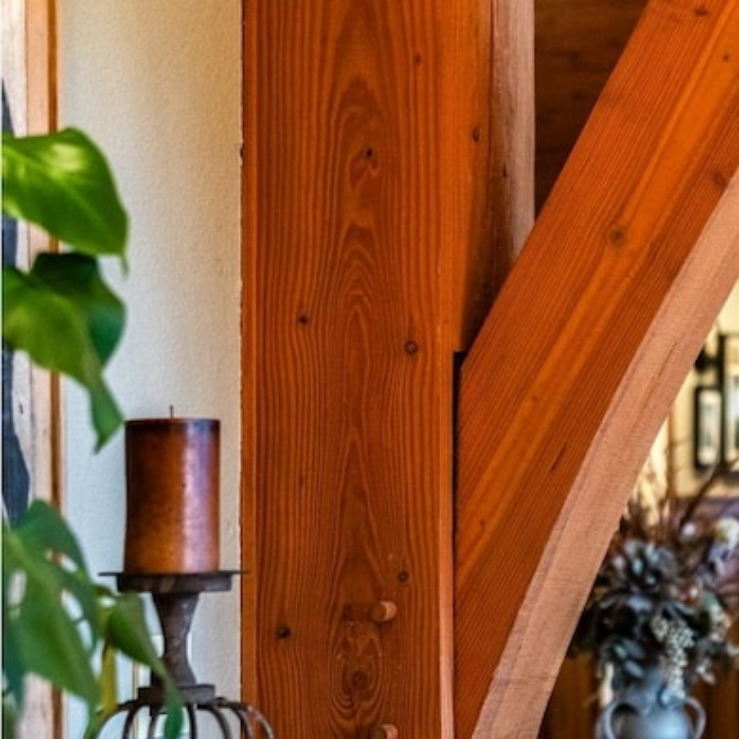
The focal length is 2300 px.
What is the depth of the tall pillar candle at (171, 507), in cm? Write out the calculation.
Edge pixels: (171, 417), (171, 576)
True span ≈ 16.8 cm
Span in pixels = 576 - 417 = 159 px
Distance from the camera = focal length * true span / span in pixels = 2300 * 16.8 / 159 = 243.0 cm
